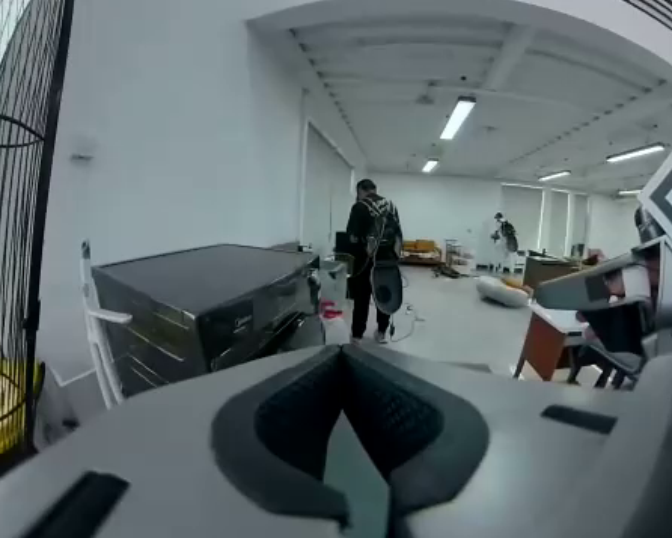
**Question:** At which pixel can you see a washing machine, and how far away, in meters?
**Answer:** column 210, row 305, 0.38 metres

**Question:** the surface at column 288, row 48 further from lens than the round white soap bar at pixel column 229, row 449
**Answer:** I'd need a view that shows the round white soap bar, and this one doesn't.

